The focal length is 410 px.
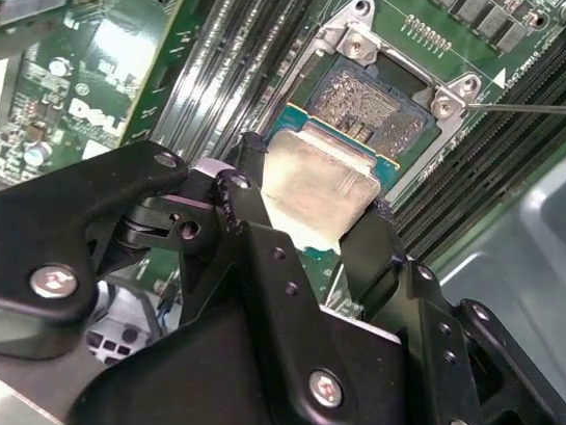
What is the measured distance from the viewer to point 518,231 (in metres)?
0.198

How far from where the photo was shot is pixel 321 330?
0.072 m

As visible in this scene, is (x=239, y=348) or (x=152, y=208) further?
(x=152, y=208)

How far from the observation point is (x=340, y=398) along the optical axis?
0.203ft

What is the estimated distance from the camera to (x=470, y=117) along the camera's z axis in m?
0.179

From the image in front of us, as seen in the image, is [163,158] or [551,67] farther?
[551,67]

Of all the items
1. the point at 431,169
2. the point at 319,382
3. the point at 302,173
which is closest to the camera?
the point at 319,382

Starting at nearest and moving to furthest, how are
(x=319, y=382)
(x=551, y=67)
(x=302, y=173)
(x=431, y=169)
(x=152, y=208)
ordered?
(x=319, y=382)
(x=152, y=208)
(x=302, y=173)
(x=551, y=67)
(x=431, y=169)

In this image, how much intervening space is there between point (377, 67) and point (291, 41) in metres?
0.036

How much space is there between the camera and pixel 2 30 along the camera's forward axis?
108 millimetres

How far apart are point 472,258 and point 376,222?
0.102m

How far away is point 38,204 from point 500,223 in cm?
20.5

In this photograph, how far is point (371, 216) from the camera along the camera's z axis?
146mm

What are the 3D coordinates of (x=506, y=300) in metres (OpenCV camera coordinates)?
(0.102, 0.040, 0.187)

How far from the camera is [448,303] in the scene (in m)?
0.115

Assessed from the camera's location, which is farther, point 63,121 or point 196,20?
point 63,121

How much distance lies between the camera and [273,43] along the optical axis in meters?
0.162

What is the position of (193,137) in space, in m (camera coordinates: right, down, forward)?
(-0.040, -0.034, 0.185)

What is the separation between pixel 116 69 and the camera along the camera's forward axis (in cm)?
17.0

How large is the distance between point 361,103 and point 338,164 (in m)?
0.047

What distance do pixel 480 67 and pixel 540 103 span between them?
32 millimetres

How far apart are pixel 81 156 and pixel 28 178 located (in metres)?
0.032

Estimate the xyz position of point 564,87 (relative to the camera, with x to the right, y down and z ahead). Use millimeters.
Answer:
(117, -52, 169)
